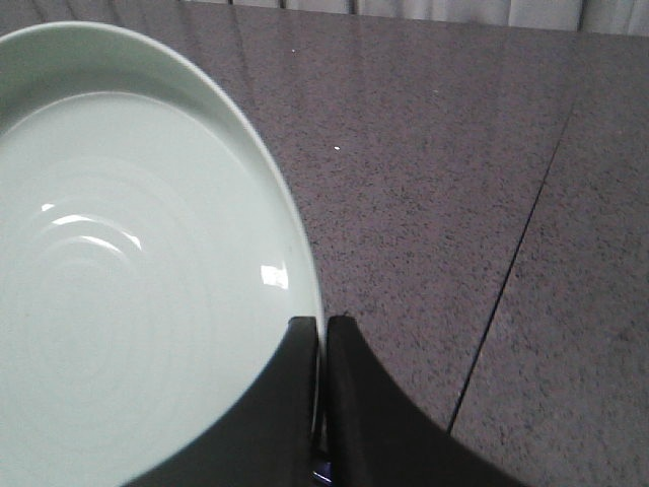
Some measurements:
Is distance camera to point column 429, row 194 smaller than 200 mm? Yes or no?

no

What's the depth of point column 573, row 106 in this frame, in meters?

about 0.574 m

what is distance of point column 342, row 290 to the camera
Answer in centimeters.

about 39.0 cm

